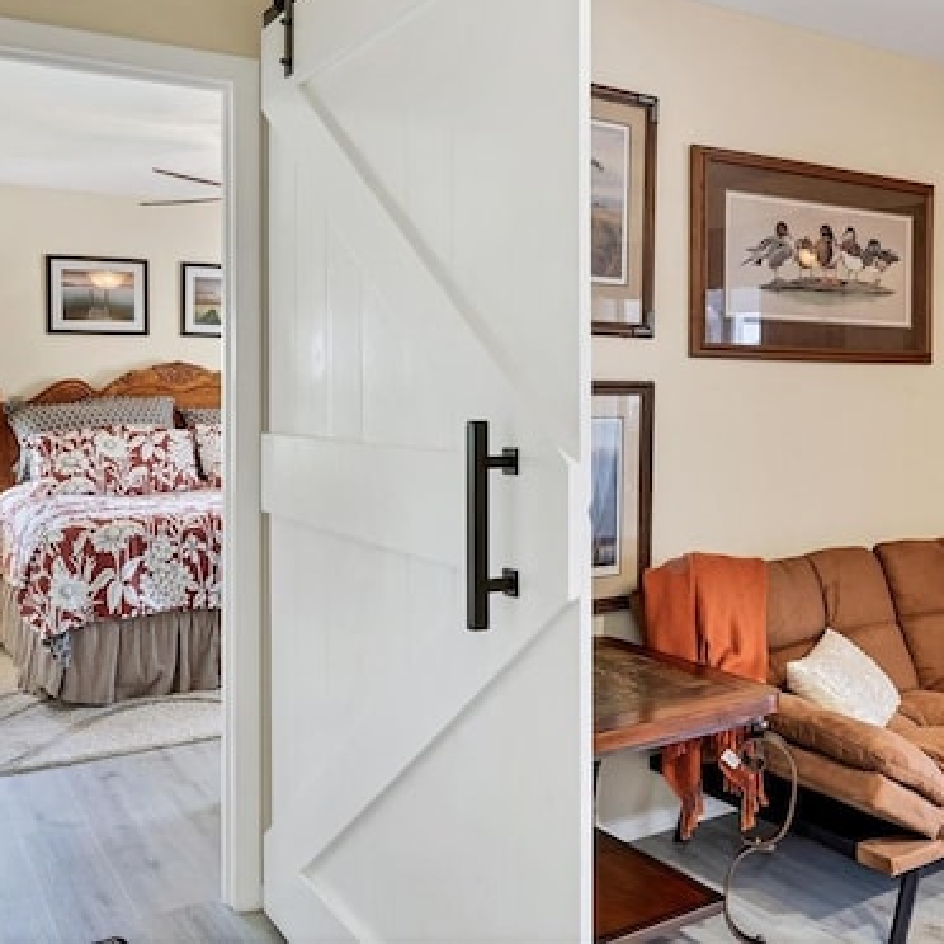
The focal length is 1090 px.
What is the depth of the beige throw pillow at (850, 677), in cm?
300.8
